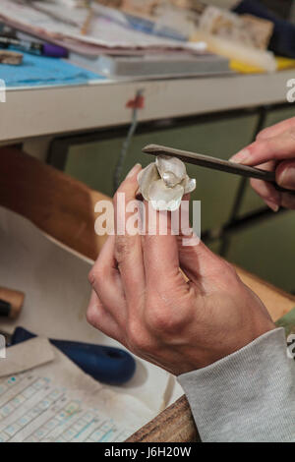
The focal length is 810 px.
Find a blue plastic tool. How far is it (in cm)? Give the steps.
Position in the image: (90, 358)
Endpoints: (14, 331), (134, 372)
Size in the image = sqrt((134 - 14)^2 + (372 - 331)^2) = 127 px
Actual size: about 10.0 cm
Distance from the camera = focal length * actual size / size in the image = 810 * 10.0 / 127 = 63.8 cm
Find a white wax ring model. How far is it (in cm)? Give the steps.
Position in the image: (165, 183)
Endpoints: (151, 203), (181, 161)
Size in the image = sqrt((181 - 151)^2 + (203 - 161)^2) = 52 px
Actual size: about 3.0 cm
Distance from the camera = focal length * actual size / size in the image = 810 * 3.0 / 52 = 46.7 cm
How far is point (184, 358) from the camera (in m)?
0.474
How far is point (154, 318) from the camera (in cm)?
45.5
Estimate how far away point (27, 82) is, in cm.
63.3
